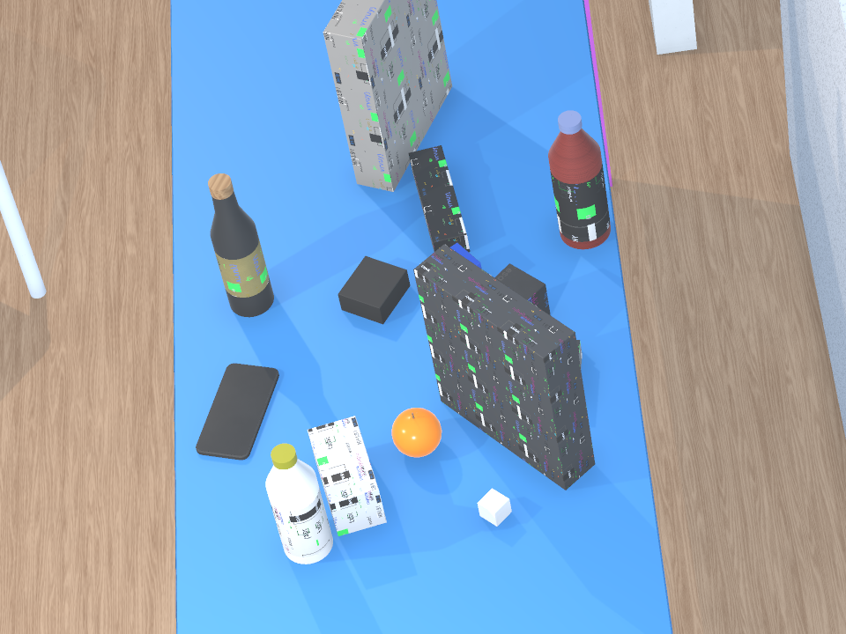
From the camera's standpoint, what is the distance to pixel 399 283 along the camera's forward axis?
3.941 m

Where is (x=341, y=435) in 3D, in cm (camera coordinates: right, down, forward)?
(-10.1, 14.7, 373.5)

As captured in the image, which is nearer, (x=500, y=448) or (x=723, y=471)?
(x=500, y=448)

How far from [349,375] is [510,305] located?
0.372m

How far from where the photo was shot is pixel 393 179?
4.075 m

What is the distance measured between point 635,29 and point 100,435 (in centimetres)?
124.9

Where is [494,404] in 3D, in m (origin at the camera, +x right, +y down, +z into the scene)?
(0.089, 0.108, 3.716)

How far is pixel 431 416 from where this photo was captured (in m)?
3.761

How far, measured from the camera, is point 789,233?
5.074 m

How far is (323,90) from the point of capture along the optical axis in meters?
4.233

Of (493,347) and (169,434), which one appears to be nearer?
(493,347)

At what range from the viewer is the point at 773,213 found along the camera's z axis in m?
5.108

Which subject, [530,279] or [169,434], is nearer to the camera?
[530,279]

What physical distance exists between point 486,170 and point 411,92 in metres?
0.148

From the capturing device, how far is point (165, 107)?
5474 millimetres

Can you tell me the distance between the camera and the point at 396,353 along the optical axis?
12.798 ft

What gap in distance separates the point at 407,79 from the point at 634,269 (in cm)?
111.9
